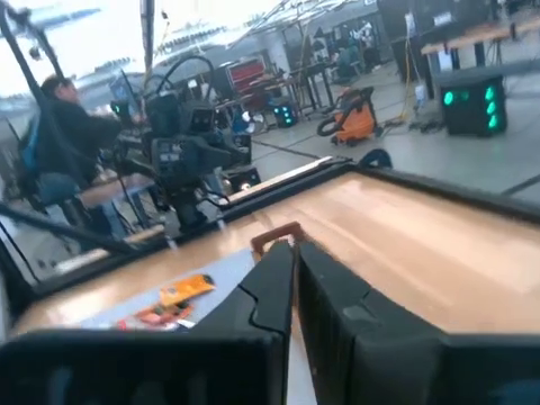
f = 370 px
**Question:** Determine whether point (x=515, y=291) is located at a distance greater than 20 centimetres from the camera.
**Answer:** yes

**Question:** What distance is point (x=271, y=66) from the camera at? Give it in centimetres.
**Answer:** 443.4 centimetres

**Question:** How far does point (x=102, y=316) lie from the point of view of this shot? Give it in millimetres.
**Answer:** 543 millimetres

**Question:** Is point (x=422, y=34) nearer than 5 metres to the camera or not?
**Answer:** yes

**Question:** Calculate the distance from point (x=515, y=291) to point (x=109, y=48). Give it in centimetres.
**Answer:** 427.3 centimetres

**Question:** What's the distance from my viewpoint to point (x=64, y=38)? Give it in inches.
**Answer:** 139.6 inches

